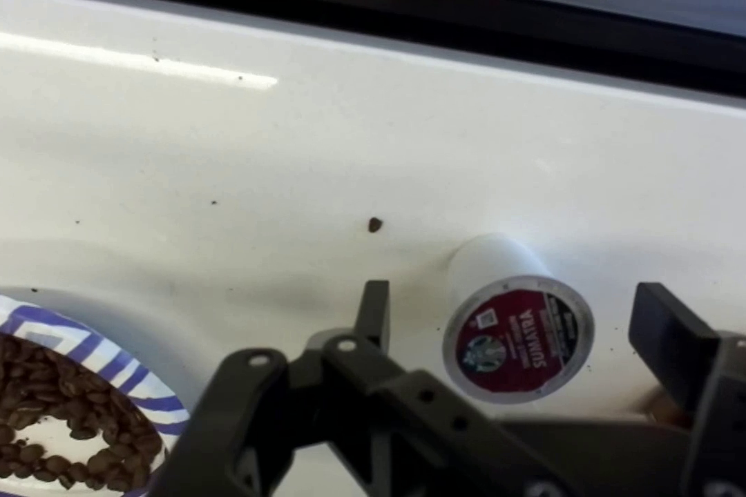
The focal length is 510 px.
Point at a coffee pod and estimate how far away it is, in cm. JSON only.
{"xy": [518, 339], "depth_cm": 16.2}
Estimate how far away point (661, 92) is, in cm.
17.8
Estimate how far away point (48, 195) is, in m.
0.175
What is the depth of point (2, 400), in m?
0.201
